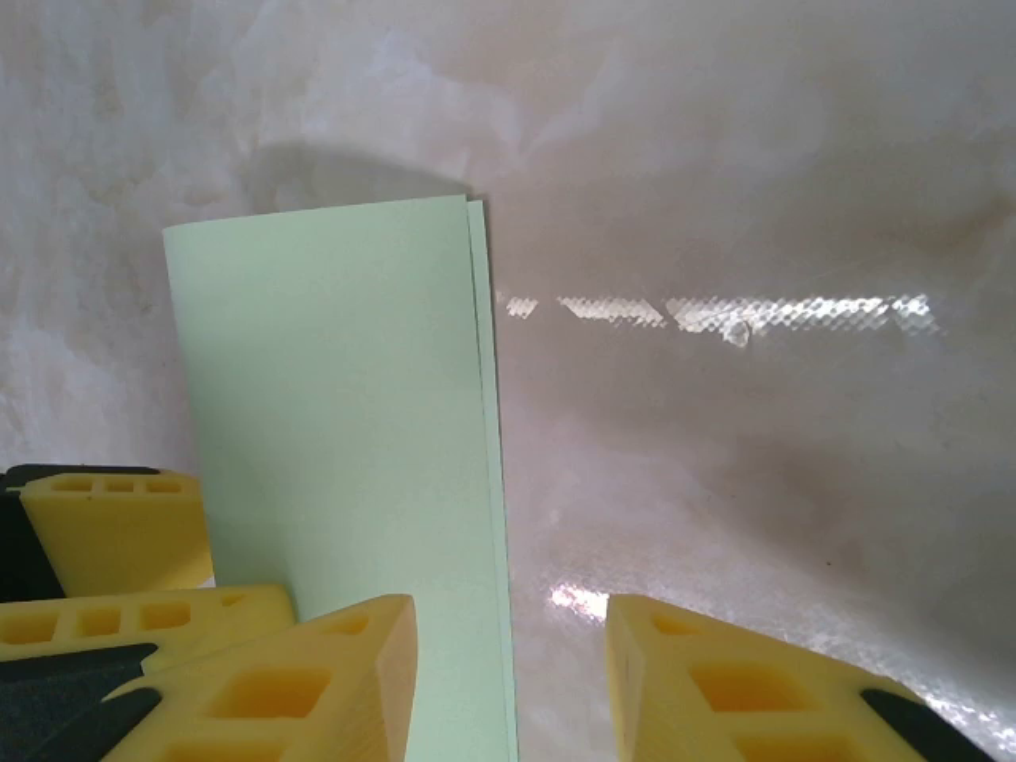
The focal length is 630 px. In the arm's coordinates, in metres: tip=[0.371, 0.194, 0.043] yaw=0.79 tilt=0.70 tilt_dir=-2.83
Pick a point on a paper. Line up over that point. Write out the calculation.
Paper: pixel (337, 329)
Spot straight below the gripper: (620, 547)
Offset right in the image: about -0.065 m
Offset up in the image: about 0.041 m
Image right, in the arm's axes = (cos(yaw), sin(yaw)) = (cos(0.79), sin(0.79)) = (0.704, 0.710)
Image up, in the arm's axes = (-sin(yaw), cos(yaw)) = (-0.710, 0.704)
Move = offset right * image right + offset up * image up = -0.065 * (0.704, 0.710) + 0.041 * (-0.710, 0.704) = (-0.075, -0.017) m
Target = tip + move = (0.371, 0.194) + (-0.075, -0.017) = (0.296, 0.177) m
Length of the move = sqrt((-0.075)^2 + (-0.017)^2) = 0.077 m
Already lined up (within 0.02 m)? 0.077 >= 0.02, so no
